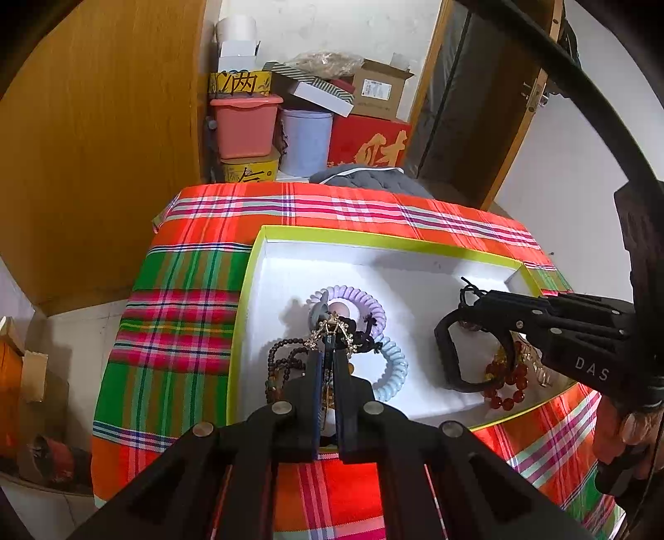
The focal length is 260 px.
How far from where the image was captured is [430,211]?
1.035ft

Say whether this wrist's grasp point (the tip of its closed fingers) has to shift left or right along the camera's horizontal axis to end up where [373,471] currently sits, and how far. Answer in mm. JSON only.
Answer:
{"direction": "right", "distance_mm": 25}

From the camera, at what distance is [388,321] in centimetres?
18.4

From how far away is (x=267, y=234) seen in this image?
0.621 ft

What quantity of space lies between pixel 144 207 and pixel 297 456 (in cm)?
65.7

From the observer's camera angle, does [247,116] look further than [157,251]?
Yes

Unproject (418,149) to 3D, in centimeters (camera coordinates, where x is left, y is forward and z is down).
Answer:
(-63.2, 152.0, -98.4)

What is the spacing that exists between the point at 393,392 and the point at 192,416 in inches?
4.70

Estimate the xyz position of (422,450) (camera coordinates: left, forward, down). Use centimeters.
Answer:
(-2.8, 6.1, 4.8)

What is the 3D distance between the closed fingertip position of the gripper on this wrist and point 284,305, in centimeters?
6.1

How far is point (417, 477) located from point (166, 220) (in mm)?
290

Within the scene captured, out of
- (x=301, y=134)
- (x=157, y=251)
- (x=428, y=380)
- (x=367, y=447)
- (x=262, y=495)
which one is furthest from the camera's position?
(x=301, y=134)

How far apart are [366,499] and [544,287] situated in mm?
349

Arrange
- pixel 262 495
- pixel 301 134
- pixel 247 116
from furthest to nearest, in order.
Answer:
pixel 301 134
pixel 247 116
pixel 262 495

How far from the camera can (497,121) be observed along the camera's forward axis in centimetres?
121.2

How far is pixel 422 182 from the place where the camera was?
1691mm

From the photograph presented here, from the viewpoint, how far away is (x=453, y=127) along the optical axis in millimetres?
1417

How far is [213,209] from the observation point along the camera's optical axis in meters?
0.241

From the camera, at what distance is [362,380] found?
3.71 inches

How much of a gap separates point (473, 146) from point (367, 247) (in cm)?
199.8

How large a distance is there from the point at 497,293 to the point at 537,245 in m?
0.331

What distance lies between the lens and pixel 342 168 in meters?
0.842

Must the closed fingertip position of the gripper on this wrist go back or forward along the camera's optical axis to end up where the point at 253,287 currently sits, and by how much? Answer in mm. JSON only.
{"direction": "forward", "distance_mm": 33}

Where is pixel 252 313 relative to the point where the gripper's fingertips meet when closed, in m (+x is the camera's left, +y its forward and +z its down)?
(0.049, 0.027, -0.020)

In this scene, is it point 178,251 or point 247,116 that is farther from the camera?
point 247,116

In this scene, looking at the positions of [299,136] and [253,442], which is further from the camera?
[299,136]

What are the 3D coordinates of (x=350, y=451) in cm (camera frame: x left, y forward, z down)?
(-0.6, 6.5, 4.8)
